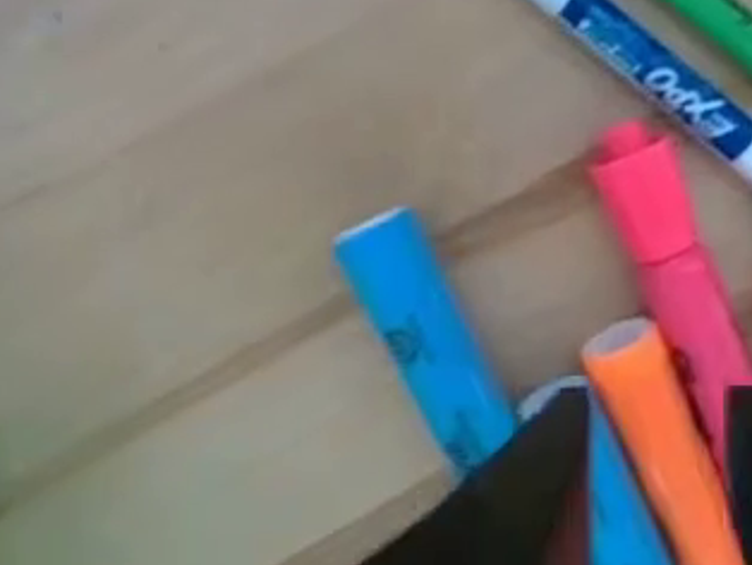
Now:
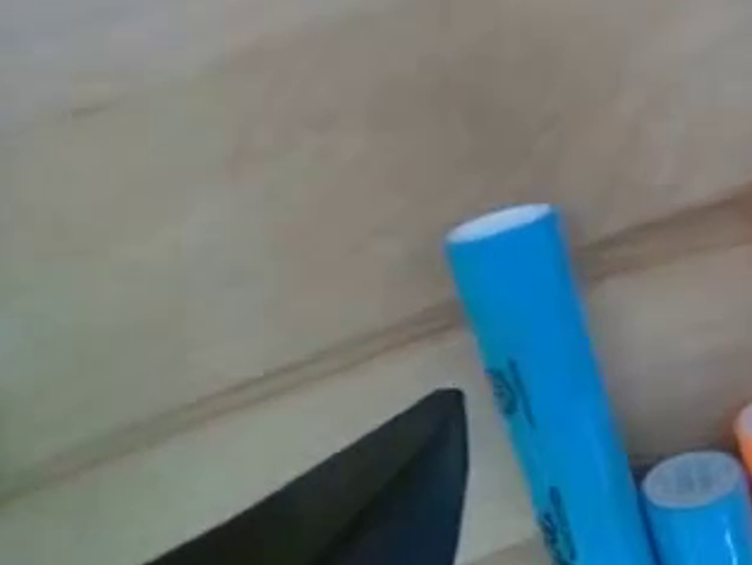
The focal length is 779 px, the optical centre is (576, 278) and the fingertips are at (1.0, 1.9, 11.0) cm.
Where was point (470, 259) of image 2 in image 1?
[354, 253]
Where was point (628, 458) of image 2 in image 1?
[507, 392]
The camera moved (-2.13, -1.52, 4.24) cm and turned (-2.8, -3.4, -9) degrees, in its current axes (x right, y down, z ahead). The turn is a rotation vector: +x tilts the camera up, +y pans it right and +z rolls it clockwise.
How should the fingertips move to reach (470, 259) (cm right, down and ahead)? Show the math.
In image 1: (354, 253)
Lens distortion: small
Corrected for the turn = (354, 253) rotated by (2.8, 3.4, 9) degrees = (412, 185)
Shift in y = 185 - 259 = -74 px
Pixels from centre = 185 - 278 = -93 px
Depth = (focal length * move down - pixels from centre * move ahead) / shift = (779 * (-1.52) - (-93) * 4.24) / (-74) = (-1184.08 - (-394.32)) / (-74) = -789.76 / (-74) = 10.7 cm
Right of the camera = (x - centre x) * depth / focal length = (470 - 576) * 10.7 / 779 = -1.5 cm
Down from the camera = (y - centre y) * depth / focal length = (259 - 278) * 10.7 / 779 = -0.3 cm
Offset = (right, down, depth) - fingertips = (-1.5, -0.3, 10.7) - (1.0, 1.9, 11.0) = (-2.5, -2.2, -0.3) cm
Would the fingertips close on that exact spot? no
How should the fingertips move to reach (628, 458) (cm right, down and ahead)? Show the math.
In image 1: (507, 392)
Lens distortion: small
Corrected for the turn = (507, 392) rotated by (2.8, 3.4, 9) degrees = (540, 345)
Shift in y = 345 - 458 = -113 px
Pixels from centre = 345 - 278 = 67 px
Depth = (focal length * move down - pixels from centre * move ahead) / shift = (779 * (-1.52) - 67 * 4.24) / (-113) = (-1184.08 - 284.08) / (-113) = -1468.16 / (-113) = 13.0 cm
Right of the camera = (x - centre x) * depth / focal length = (628 - 576) * 13.0 / 779 = 0.9 cm
Down from the camera = (y - centre y) * depth / focal length = (458 - 278) * 13.0 / 779 = 3.0 cm
Offset = (right, down, depth) - fingertips = (0.9, 3.0, 13.0) - (1.0, 1.9, 11.0) = (-0.1, 1.1, 2.0) cm
Would the fingertips close on that exact spot? maybe
